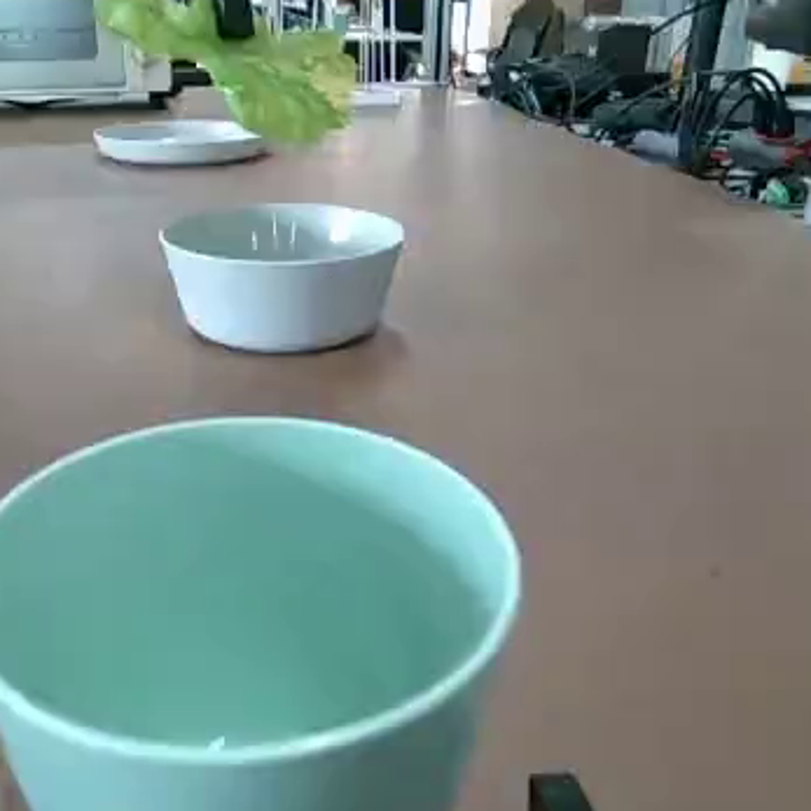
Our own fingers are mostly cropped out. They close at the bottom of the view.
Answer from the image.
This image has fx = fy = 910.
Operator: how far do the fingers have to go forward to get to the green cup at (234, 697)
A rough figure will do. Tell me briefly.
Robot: I'd say 0.02 m.
